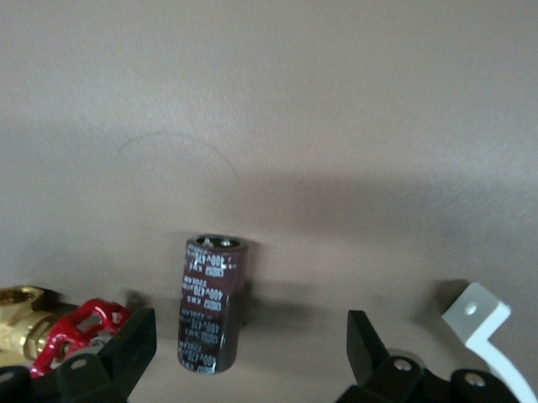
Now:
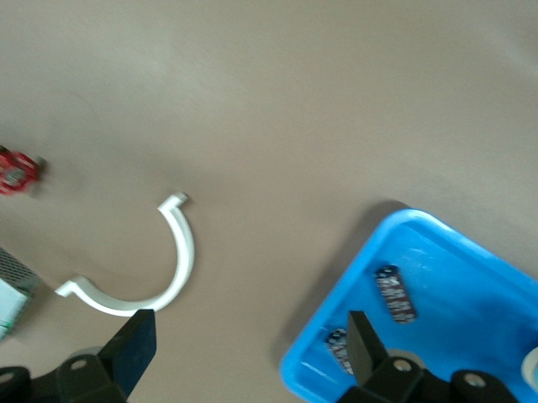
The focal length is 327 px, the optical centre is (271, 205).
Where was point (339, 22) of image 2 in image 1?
out of view
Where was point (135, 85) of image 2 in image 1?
[314, 73]
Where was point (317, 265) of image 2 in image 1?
out of view
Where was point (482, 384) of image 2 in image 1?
on the gripper
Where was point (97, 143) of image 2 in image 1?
[250, 225]
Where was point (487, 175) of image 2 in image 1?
out of view
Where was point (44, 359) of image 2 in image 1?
out of view
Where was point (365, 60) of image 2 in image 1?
out of view
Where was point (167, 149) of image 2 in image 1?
[416, 197]
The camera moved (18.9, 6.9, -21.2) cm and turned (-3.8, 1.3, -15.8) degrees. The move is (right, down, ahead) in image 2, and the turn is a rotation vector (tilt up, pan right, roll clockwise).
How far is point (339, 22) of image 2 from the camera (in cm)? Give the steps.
Same point in image 1: out of view, so can't triangulate
Depth: about 34.0 cm
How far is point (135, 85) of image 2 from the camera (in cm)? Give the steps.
Same point in image 1: (314, 73)
Lens distortion: small
Corrected for the turn = (314, 73) rotated by (3.8, -1.3, 15.8) degrees = (346, 64)
Disparity in x = 346 - 135 = 211 px
Pixels from centre = 346 - 271 = 75 px
Depth = (focal length * move right - pixels from centre * move ahead) / disparity = (327 * 18.9 - 75 * (-21.2)) / 211 = (6180.3 - (-1590)) / 211 = 7770.3 / 211 = 36.8 cm
